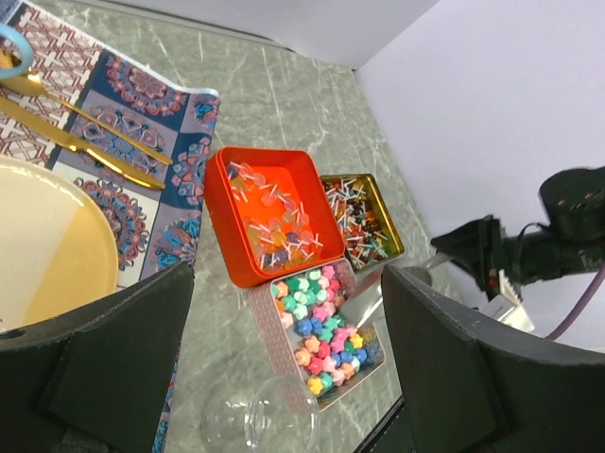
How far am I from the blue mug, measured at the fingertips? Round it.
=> Distance from the fingertips to the blue mug: 35 centimeters.
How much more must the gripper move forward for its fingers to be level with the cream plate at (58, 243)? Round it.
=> Counting only the direction the gripper points, the cream plate is ahead of the jaw tips by 13 centimeters.
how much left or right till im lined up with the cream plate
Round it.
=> The left/right gap between the gripper fingers and the cream plate measures 23 centimeters to the left.
